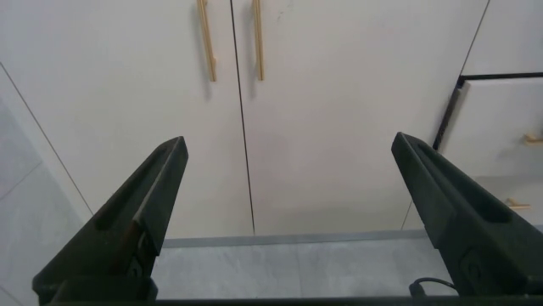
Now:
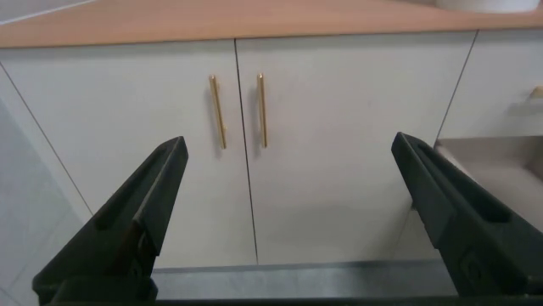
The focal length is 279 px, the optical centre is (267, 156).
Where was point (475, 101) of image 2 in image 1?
[505, 25]
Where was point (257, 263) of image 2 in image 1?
[254, 233]
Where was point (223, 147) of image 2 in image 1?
[213, 80]
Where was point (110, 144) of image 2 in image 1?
[84, 79]
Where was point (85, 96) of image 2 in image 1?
[50, 13]
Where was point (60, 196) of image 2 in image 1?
[30, 146]
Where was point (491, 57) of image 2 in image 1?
out of view
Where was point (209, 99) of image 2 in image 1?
[196, 18]
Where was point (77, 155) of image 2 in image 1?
[47, 93]
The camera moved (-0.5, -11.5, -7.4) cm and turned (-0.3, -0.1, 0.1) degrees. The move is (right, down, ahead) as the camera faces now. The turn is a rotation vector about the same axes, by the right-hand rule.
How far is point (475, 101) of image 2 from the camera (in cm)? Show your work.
In image 1: (505, 25)
Lens distortion: too large to triangulate
Depth: about 53.0 cm
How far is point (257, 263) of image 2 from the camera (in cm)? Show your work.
In image 1: (254, 233)
Lens distortion: small
Corrected for the turn = (254, 233) rotated by (0.3, 0.1, -0.1) degrees = (255, 231)
Parallax in y = 231 - 263 = -32 px
Pixels from centre = 231 - 156 = 75 px
Depth = (focal length * move down - pixels from centre * move ahead) / parallax = (279 * (-11.5) - 75 * (-7.4)) / (-32) = (-3208.5 - (-555)) / (-32) = -2653.5 / (-32) = 82.9 cm
